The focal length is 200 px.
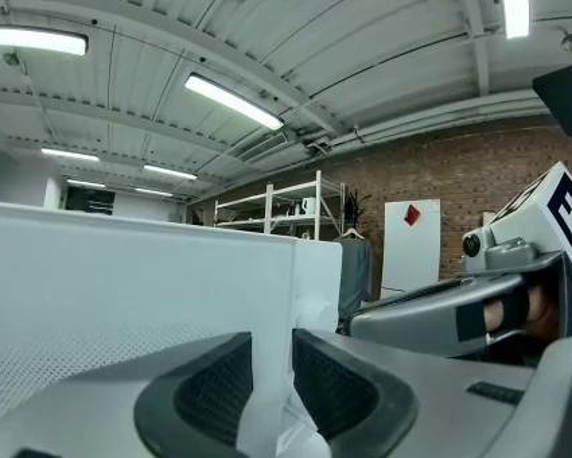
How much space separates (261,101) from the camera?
8.104ft

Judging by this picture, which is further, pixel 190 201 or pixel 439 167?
pixel 190 201

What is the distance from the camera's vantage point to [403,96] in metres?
2.144

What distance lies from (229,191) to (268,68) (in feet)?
10.550

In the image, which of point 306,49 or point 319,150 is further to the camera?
point 319,150

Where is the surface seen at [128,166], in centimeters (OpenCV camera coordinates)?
(-350.8, -143.5, 372.2)

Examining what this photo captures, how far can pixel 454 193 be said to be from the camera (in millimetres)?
2038

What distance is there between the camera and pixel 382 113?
256.7 cm

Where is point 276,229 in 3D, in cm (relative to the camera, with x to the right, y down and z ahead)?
(-17.3, 1.1, 377.1)

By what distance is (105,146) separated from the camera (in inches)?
123.97

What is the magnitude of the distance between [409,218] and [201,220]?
4.130 meters

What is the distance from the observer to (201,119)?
111.48 inches

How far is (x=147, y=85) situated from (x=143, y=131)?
96.5cm

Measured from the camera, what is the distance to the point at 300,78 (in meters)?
2.054

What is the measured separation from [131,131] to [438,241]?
4.672 metres

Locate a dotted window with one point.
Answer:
(39, 283)

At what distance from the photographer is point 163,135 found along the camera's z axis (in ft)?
9.477
